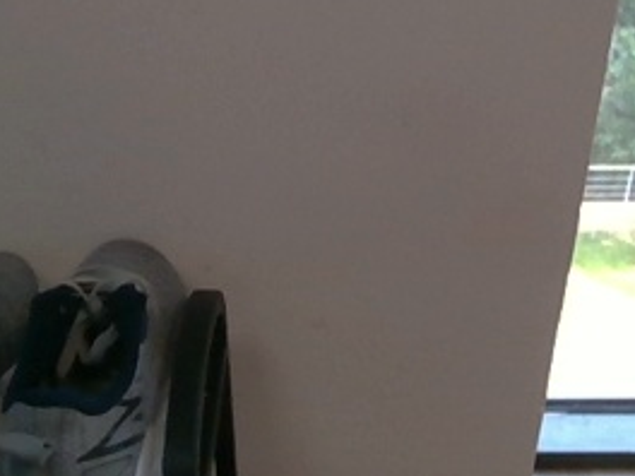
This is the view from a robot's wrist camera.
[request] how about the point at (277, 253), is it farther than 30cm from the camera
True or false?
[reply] True.
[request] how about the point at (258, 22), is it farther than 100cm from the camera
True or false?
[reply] False.
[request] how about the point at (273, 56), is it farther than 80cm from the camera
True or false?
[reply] False.
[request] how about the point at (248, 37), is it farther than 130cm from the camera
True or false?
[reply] False.
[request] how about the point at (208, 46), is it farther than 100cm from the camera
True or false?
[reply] False.
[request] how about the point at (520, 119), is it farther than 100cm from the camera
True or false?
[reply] False.
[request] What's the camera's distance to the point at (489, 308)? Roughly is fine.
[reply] Around 66cm.
